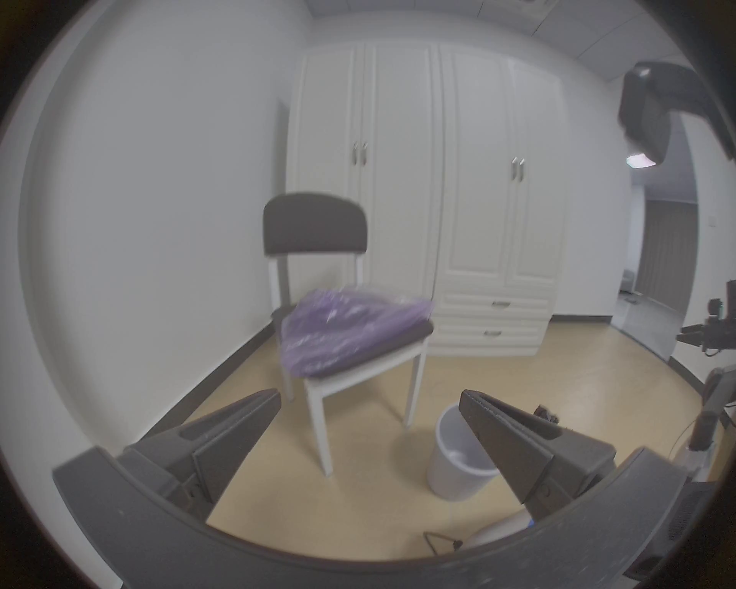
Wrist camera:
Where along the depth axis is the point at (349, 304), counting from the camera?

52.3 centimetres

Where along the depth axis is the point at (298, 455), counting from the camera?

52.6 centimetres

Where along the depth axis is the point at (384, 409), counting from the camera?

74.7 centimetres

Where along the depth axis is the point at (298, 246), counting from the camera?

61.4 centimetres

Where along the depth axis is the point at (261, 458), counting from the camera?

48.8 centimetres

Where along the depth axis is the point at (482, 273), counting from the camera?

93.7 centimetres

